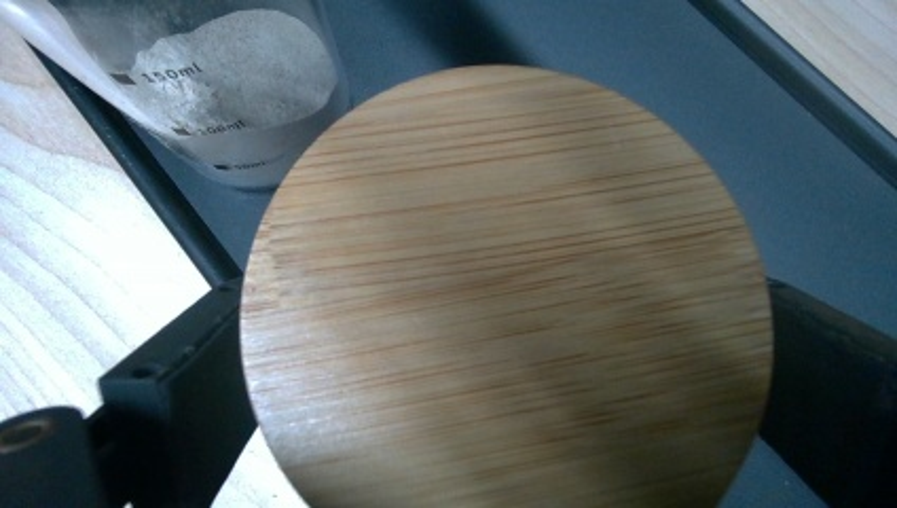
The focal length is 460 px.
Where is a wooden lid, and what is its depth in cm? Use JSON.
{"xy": [508, 333], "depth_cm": 5.8}
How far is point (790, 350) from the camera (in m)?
0.070
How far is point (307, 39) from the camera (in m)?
0.110
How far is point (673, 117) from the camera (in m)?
0.160
